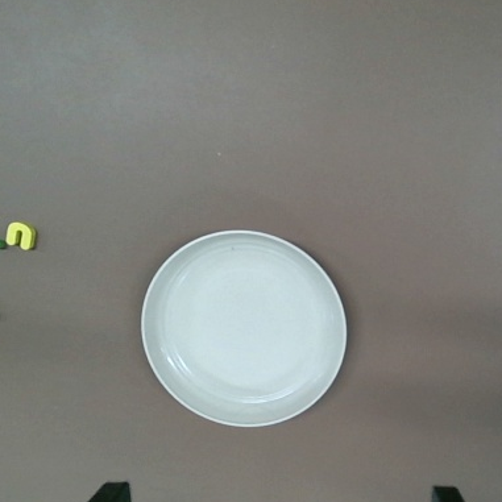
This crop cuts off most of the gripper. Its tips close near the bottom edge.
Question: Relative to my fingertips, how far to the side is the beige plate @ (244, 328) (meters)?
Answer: Around 0.061 meters to the left.

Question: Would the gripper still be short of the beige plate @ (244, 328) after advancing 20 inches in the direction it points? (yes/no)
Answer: no

